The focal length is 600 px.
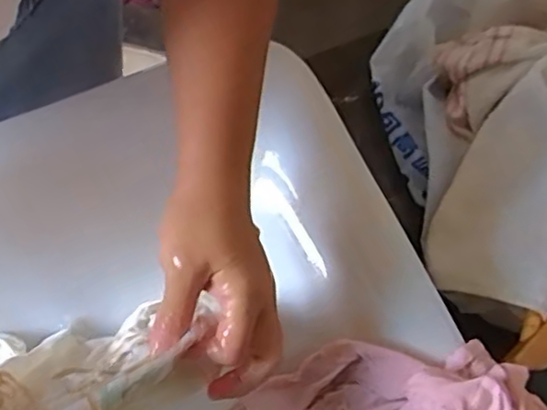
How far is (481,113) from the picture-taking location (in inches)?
21.55

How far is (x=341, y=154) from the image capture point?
1.482ft

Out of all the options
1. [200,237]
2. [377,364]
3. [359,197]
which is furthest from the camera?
[359,197]

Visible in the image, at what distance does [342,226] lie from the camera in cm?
44.6

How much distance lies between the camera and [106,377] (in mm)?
341

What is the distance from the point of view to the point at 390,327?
1.369 ft

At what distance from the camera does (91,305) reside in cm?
52.3

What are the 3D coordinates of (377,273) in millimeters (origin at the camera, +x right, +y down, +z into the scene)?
(66, 48, 433)

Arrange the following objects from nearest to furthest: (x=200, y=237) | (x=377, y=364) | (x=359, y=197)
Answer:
(x=200, y=237) < (x=377, y=364) < (x=359, y=197)

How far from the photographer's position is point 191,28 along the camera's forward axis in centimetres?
33.5

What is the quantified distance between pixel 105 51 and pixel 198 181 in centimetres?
26.6

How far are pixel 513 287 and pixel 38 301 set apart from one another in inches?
15.00

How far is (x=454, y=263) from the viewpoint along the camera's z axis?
50.5cm

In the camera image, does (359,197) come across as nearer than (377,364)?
No

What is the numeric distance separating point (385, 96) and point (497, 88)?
85 mm

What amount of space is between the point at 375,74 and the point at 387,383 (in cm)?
28.9

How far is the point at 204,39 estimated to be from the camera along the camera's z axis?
1.093 ft

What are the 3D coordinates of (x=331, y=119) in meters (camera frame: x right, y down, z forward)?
(0.036, -0.059, 0.457)

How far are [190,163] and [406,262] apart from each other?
17.5 cm

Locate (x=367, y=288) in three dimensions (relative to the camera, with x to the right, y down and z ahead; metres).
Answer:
(0.060, 0.058, 0.431)

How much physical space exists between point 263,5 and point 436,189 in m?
0.263

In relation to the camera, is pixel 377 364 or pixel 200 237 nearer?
pixel 200 237
